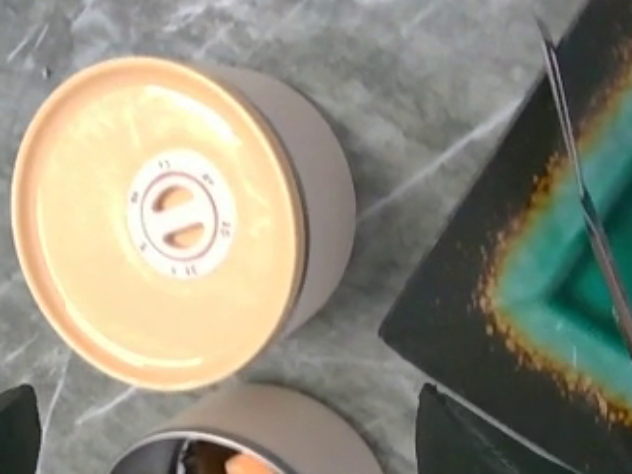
The spot at pixel column 534, row 233 is less than 600 millimetres from camera, true? Return a boolean.
True
Find the depth of the spot at pixel column 592, row 256.
Approx. 265 millimetres
depth of the spot at pixel column 466, row 393
Approx. 273 millimetres
The spot at pixel column 91, row 329 — depth?
Approx. 274 millimetres
Using depth, how far is the spot at pixel column 91, row 329 from the spot at pixel column 534, row 233?
Approx. 160 millimetres
